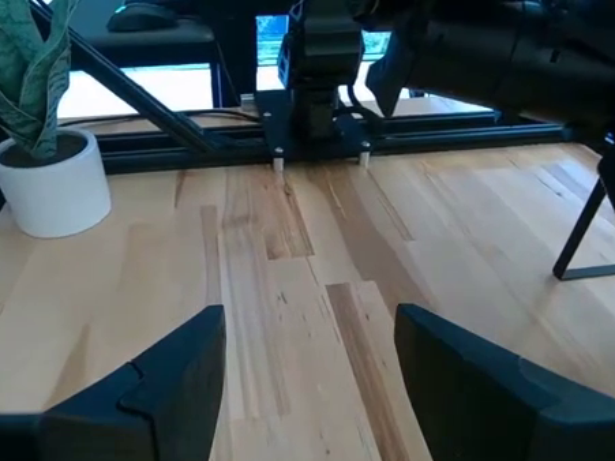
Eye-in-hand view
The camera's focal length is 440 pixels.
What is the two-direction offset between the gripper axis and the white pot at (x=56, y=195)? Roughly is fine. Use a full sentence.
The in-plane displacement from the gripper axis to the white pot at (x=56, y=195) amounts to 0.22 meters to the left and 0.04 meters down.

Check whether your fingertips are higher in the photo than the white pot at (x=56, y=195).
No.

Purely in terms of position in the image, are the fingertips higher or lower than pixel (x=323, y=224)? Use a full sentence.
The fingertips are lower in the image.

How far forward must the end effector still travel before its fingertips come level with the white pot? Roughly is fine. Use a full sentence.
Depth-wise, along the approach, the white pot lies in front of the fingers by 0.31 meters.

